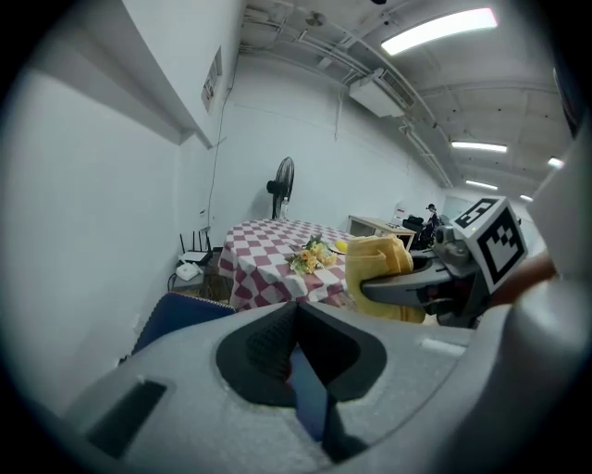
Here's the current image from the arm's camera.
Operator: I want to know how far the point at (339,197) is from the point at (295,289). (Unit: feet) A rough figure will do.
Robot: 7
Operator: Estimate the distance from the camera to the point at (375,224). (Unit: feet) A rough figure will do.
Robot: 7
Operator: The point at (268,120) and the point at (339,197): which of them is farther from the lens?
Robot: point at (339,197)
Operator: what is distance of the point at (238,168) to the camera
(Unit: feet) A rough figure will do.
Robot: 6
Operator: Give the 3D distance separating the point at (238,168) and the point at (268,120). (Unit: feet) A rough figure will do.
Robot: 3
